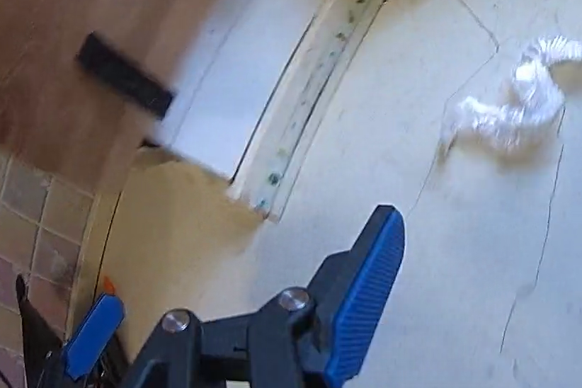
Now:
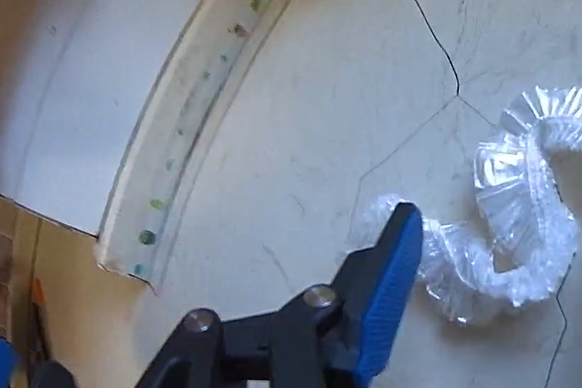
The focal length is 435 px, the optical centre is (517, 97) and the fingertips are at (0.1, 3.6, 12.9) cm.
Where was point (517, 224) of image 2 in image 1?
[535, 94]
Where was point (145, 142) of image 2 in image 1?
[276, 111]
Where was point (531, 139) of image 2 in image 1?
[538, 61]
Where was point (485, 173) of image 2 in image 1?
[517, 77]
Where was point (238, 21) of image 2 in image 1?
[340, 30]
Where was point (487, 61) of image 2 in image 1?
[512, 32]
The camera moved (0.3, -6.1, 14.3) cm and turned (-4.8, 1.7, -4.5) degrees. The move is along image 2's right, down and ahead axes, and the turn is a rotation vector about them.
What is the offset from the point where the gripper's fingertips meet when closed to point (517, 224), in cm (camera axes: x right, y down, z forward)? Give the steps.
Match in image 1: (535, 94)
Lens distortion: small
Without the rotation = (535, 94) rotated by (4.8, -1.7, 4.5) degrees = (524, 58)
Shift in y = 58 - 224 = -166 px
Pixels from centre = 58 - 97 = -39 px
Depth = (focal length × move down - pixels from centre × move ahead) / shift = (435 × (-6.1) - (-39) × 14.3) / (-166) = (-2653.5 - (-557.7)) / (-166) = -2095.8 / (-166) = 12.6 cm
Right of the camera = (x - centre x) × depth / focal length = (517 - 517) × 12.6 / 435 = 0.0 cm
Down from the camera = (y - centre y) × depth / focal length = (224 - 97) × 12.6 / 435 = 3.7 cm
From the fingertips = (right, down, depth) - fingertips = (0.0, 3.7, 12.6) - (0.1, 3.6, 12.9) = (-0.1, 0.1, -0.3) cm
Between the fingers? yes
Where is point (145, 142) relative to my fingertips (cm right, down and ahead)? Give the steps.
Match in image 1: (276, 111)
Lens distortion: too large to triangulate
Estimated depth ≈ 18.5 cm
Right of the camera ≈ -22.0 cm
Down from the camera ≈ 2.7 cm
From the fingertips = (right, down, depth) - fingertips = (-22.0, 2.7, 18.5) - (0.1, 3.6, 12.9) = (-22.1, -0.9, 5.6) cm
Between the fingers? no
